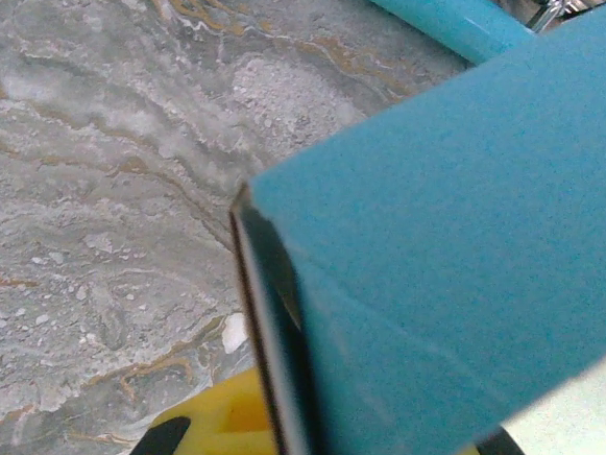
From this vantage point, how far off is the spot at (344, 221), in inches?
I'd say 2.5 in.
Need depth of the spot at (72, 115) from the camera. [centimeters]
I'd estimate 16.0 cm.
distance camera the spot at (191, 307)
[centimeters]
Maybe 18.9 cm.
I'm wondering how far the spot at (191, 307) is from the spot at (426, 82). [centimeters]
roughly 19.1 cm
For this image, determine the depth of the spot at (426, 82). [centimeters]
It's 25.2 cm away.
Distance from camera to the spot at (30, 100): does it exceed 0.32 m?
no
